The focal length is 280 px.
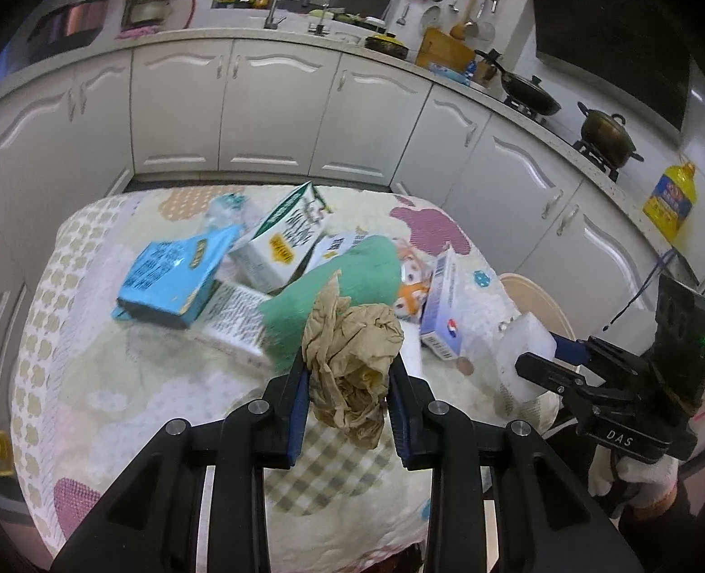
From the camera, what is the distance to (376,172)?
1.427 metres

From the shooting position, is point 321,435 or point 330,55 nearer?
point 321,435

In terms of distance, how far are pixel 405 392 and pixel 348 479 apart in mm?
119

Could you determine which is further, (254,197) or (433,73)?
(433,73)

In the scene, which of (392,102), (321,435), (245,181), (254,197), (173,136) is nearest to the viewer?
(321,435)

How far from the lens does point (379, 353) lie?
0.292 feet

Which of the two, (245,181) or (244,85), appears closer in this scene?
(244,85)

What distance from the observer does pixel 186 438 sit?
60mm

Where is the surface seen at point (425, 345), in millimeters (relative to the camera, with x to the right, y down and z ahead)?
(70, 56, 256)

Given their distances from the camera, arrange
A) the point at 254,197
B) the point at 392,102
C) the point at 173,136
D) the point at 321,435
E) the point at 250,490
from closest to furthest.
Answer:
the point at 250,490
the point at 321,435
the point at 254,197
the point at 173,136
the point at 392,102

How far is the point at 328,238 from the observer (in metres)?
0.279

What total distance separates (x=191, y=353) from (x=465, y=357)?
250 millimetres

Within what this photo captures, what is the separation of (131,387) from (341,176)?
1.408 meters

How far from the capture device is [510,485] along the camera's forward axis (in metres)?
0.049

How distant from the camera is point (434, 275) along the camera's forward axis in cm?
27.5

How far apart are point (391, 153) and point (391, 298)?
4.496ft

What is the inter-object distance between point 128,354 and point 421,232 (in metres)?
0.380

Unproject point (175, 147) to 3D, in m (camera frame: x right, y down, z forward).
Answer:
(-0.822, -0.653, 0.990)

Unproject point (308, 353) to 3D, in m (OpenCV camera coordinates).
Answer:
(-0.017, 0.025, 0.103)

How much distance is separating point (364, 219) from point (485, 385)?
9.97 inches

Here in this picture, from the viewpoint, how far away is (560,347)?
7.11 inches

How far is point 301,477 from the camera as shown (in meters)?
0.149

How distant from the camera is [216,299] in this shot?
19.0 cm
